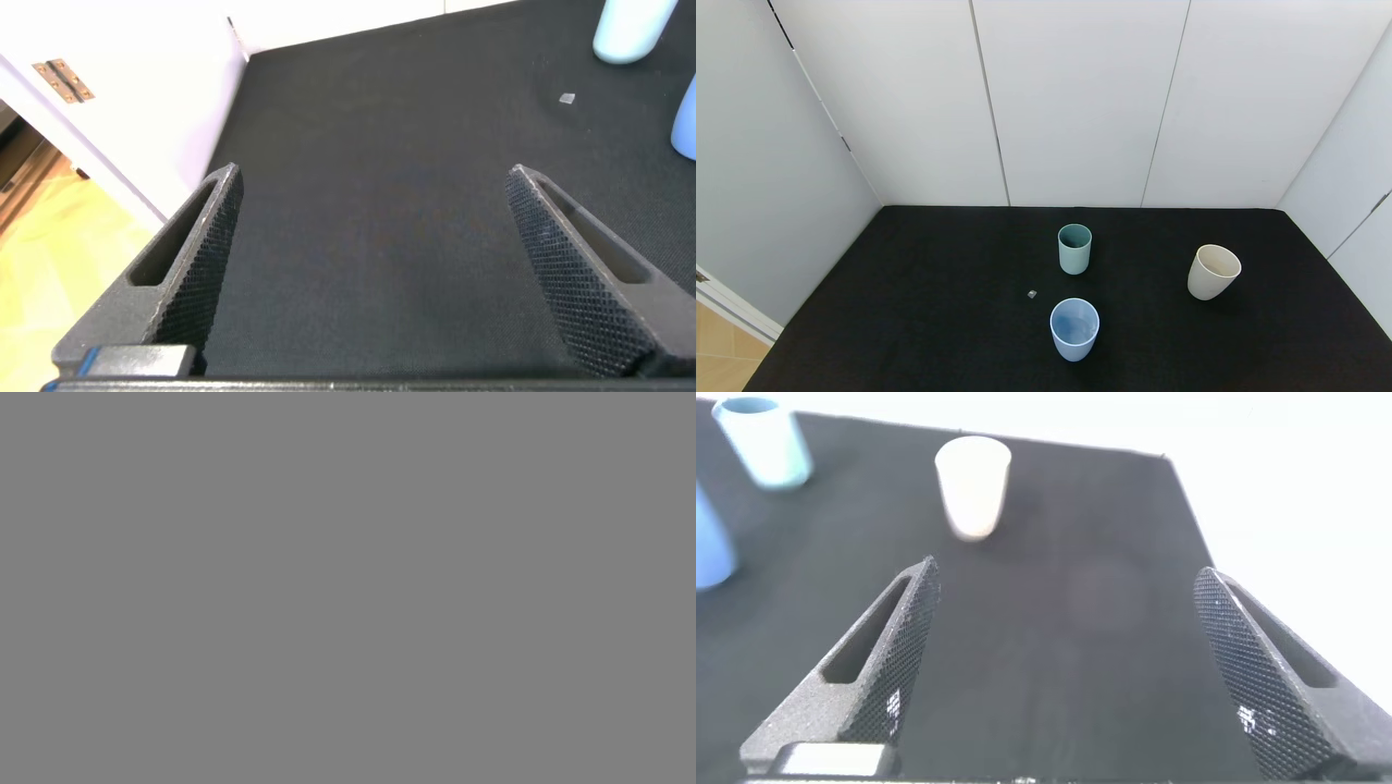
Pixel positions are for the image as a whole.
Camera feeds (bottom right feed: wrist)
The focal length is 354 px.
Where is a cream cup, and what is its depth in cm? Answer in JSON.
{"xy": [972, 485], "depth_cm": 38.9}
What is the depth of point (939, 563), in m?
0.429
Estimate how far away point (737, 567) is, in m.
0.393
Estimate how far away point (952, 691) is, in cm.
32.4
